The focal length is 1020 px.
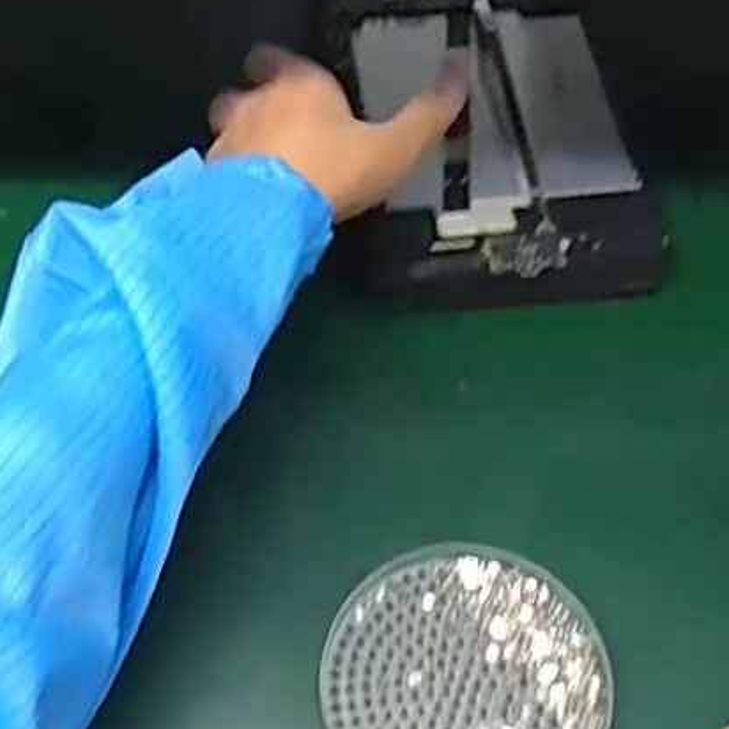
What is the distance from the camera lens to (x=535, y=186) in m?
0.541

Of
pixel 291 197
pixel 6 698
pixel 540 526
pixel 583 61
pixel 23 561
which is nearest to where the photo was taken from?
pixel 6 698

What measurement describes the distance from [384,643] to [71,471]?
6.56 inches

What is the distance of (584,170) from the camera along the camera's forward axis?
0.549 meters

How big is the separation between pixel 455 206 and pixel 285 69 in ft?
0.363

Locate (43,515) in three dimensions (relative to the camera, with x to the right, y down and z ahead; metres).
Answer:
(-0.093, 0.044, 0.289)

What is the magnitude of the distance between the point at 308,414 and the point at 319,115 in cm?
14.7

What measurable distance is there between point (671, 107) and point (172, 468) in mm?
469

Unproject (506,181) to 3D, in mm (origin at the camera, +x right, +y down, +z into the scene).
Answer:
(72, -91, 542)

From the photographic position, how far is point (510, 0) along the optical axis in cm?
61.6

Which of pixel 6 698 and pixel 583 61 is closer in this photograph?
pixel 6 698

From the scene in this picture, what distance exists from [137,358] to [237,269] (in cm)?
5.3

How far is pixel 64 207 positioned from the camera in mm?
362

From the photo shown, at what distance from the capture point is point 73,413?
308 mm

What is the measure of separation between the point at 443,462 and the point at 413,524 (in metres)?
0.035

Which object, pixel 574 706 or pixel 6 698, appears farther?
pixel 574 706

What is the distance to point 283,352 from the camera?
1.659ft

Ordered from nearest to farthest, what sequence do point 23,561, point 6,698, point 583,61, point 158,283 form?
point 6,698 < point 23,561 < point 158,283 < point 583,61

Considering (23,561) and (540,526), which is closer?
(23,561)

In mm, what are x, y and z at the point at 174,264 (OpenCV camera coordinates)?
(-63, -32, 345)

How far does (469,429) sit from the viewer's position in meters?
0.519

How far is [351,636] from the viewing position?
0.407 meters

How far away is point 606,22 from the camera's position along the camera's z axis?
68.3 cm
